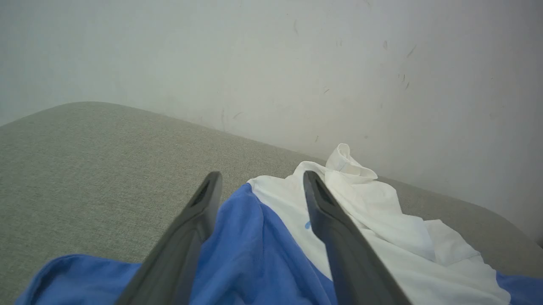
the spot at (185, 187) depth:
24.8 centimeters
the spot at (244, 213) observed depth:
19.9 centimeters
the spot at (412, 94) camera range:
50.3 centimeters
